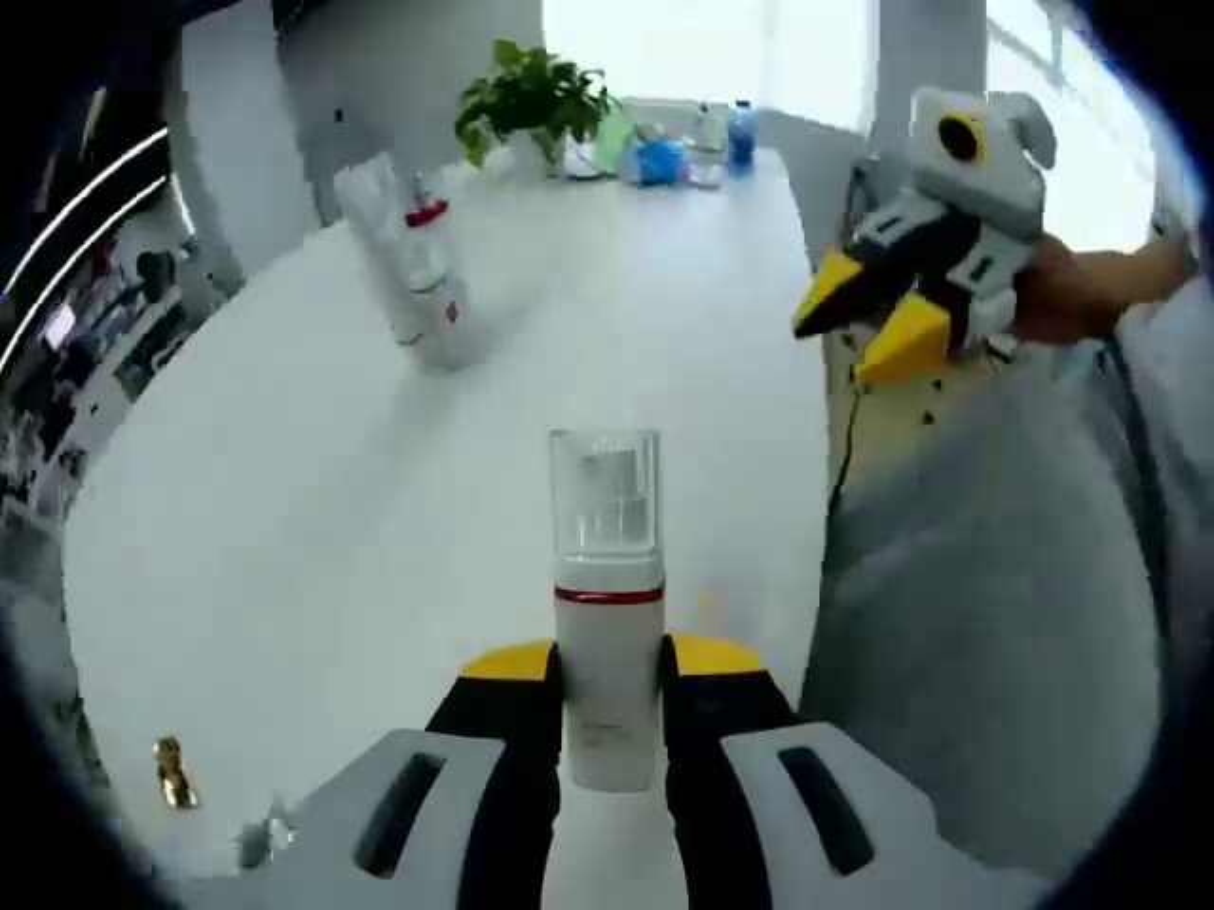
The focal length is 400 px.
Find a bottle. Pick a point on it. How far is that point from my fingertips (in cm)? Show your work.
Where the fingertips would meet: at (606, 610), depth ≈ 12.4 cm
Bottle: at (609, 592), depth ≈ 9.3 cm
Forward = object depth - fingertip depth = 9.3 - 12.4 = -3.1 cm
Right of the fingertips ≈ 0.1 cm
Down from the fingertips ≈ -1.8 cm
Straight-line distance = sqrt(forward^2 + right^2 + down^2) = sqrt((-3.1)^2 + 0.1^2 + (-1.8)^2) = 3.6 cm
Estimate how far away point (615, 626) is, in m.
0.093
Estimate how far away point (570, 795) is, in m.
0.137
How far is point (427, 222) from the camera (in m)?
0.252
